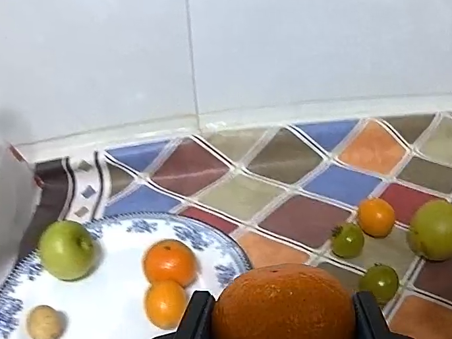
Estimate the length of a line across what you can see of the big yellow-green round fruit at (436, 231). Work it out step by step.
True span ≈ 5.0 cm
Opposite edges: (427, 259), (446, 201)
Apparent span = √((446 - 427)² + (259 - 201)²) = 61 px
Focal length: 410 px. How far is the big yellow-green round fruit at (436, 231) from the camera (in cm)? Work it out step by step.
Distance = focal length × true span / apparent span = 410 × 5.0 / 61 = 33.6 cm
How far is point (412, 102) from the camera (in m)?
0.505
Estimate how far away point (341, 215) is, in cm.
38.6
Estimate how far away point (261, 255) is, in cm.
33.9
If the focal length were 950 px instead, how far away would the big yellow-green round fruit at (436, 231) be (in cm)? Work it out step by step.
Distance = focal length × true span / apparent span = 950 × 5.0 / 61 = 77.9 cm
